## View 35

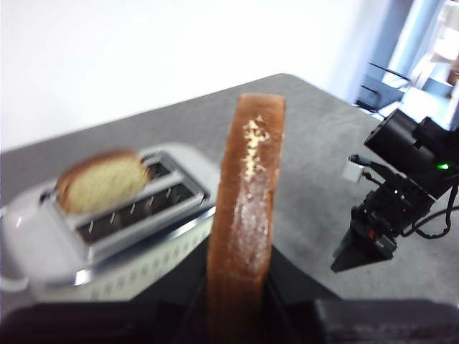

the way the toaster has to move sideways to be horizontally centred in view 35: right.
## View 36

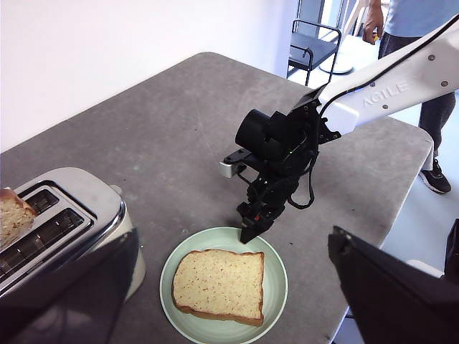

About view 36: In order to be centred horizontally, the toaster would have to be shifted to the right.
